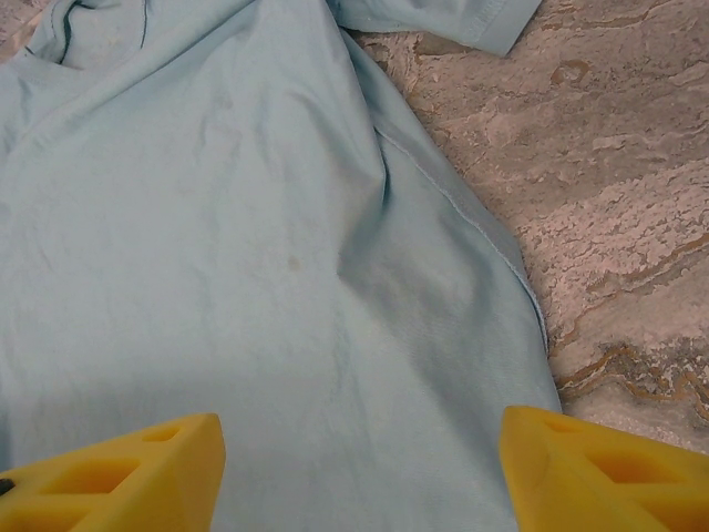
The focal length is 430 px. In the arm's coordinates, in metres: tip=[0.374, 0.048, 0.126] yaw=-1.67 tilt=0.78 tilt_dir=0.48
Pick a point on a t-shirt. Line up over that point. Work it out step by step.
T-shirt: at (242, 238)
Where the gripper would land: (479, 388)
Offset right in the picture: about -0.135 m
Offset up in the picture: about 0.085 m
Picture right, in the arm's axes = (cos(yaw), sin(yaw)) = (cos(-1.67), sin(-1.67)) = (-0.099, -0.995)
Picture up, in the arm's axes = (-sin(yaw), cos(yaw)) = (0.995, -0.099)
Move = offset right * picture right + offset up * picture up = -0.135 * (-0.099, -0.995) + 0.085 * (0.995, -0.099) = (0.098, 0.126) m
New position = tip + move = (0.374, 0.048) + (0.098, 0.126) = (0.472, 0.174) m
Distance to move = sqrt(0.098^2 + 0.126^2) = 0.160 m
Lined up before moving (within 0.02 m)? 0.160 >= 0.02, so no
